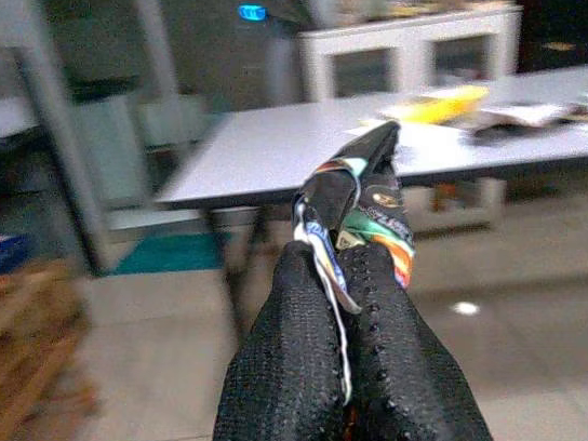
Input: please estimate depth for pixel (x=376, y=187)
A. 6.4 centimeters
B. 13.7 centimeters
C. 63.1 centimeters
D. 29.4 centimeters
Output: B.
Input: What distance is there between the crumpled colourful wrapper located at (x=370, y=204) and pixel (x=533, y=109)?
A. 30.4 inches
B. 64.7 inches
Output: A.
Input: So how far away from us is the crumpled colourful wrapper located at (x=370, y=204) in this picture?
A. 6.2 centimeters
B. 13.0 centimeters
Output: B.
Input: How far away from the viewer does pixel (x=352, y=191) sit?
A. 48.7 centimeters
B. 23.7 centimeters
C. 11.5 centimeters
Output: C.
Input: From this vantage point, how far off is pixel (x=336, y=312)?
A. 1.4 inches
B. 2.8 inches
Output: B.
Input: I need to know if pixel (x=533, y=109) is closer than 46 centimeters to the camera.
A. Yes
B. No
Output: B.
